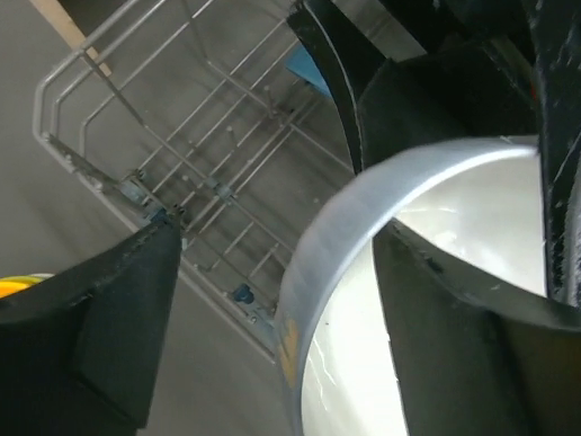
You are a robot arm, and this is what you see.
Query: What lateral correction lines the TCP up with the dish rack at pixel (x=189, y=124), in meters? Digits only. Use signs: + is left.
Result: 0.087
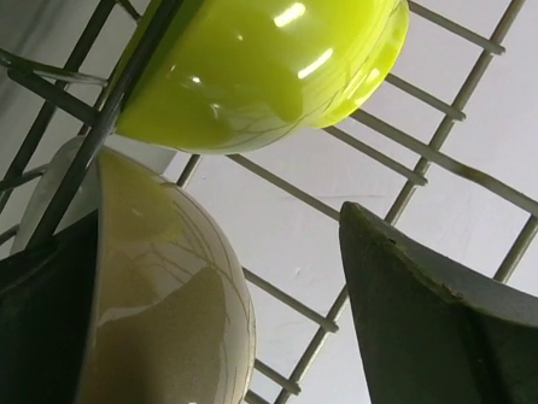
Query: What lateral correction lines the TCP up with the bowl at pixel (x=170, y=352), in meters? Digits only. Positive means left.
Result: 0.011
